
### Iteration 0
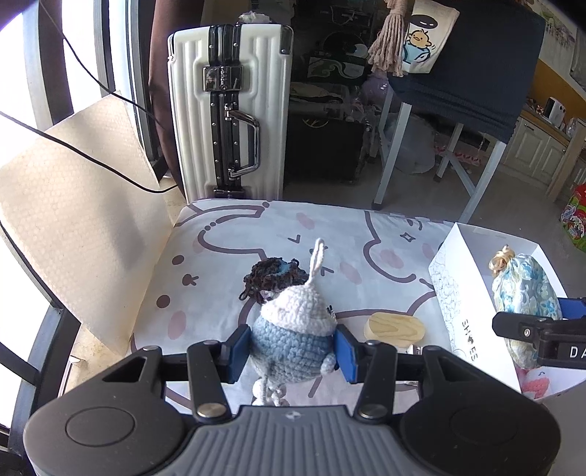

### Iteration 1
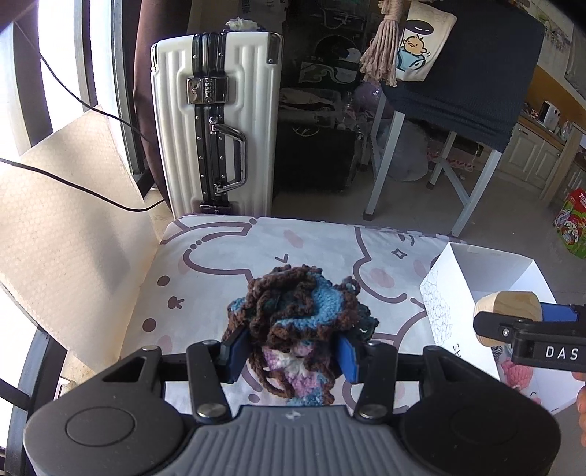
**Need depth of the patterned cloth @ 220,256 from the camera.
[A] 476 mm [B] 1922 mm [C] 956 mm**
[A] 476 mm

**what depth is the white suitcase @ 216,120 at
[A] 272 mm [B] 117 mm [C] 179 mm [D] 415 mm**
[D] 415 mm

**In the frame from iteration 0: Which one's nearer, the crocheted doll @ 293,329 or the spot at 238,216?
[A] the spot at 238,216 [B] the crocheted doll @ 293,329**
[B] the crocheted doll @ 293,329

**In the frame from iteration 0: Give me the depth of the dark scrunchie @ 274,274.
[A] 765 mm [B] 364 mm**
[B] 364 mm

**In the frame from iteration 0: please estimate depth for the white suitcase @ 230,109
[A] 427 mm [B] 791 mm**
[A] 427 mm

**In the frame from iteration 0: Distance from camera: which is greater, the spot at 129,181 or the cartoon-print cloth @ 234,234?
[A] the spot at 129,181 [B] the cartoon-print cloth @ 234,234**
[B] the cartoon-print cloth @ 234,234

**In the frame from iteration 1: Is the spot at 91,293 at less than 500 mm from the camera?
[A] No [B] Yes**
[B] Yes

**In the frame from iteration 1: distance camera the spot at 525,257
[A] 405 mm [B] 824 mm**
[A] 405 mm

